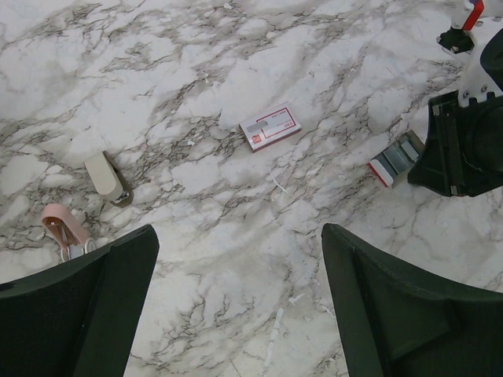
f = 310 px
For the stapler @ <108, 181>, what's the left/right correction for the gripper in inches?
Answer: left by 5.6
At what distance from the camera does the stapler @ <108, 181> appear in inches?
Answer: 12.6
